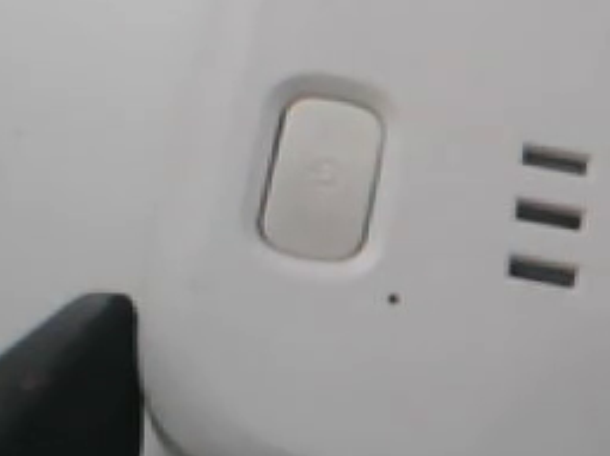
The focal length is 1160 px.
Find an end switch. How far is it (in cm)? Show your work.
Position in the image: (322, 178)
Edges: (307, 257), (337, 97)
Span in pixels = sqrt((337 - 307)**2 + (257 - 97)**2) = 163 px
Actual span ~ 1.8 cm
Distance = focal length * actual span / span in pixels = 1160 * 1.8 / 163 = 12.8 cm
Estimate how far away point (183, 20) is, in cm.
16.1
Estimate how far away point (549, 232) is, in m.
0.125
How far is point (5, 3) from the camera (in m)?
0.158
